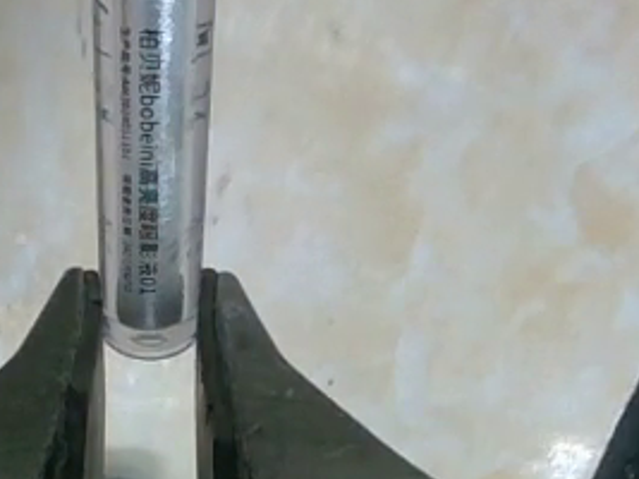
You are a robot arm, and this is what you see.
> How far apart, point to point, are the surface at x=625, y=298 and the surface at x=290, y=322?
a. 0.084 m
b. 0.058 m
a. 0.084 m
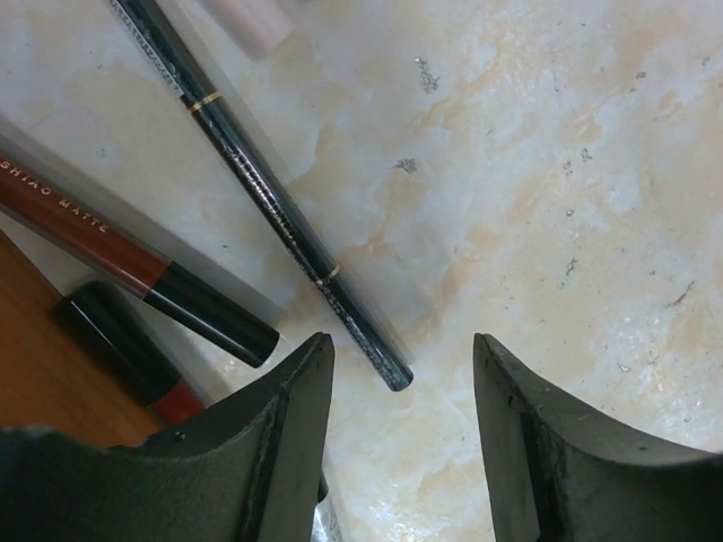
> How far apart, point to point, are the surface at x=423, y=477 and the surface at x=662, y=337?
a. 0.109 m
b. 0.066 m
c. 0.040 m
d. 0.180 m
a. 0.109 m
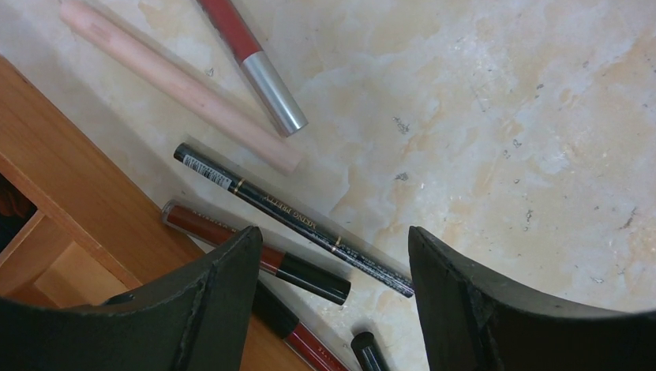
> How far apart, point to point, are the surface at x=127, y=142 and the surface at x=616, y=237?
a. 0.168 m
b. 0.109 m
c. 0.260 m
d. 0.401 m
c. 0.260 m
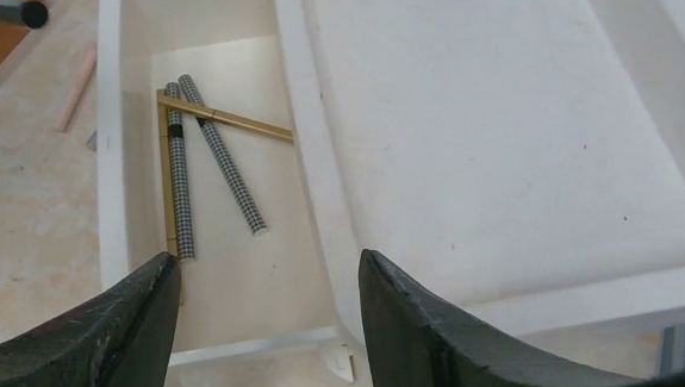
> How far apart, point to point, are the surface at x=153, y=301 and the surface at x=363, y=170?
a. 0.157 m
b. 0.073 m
a. 0.157 m
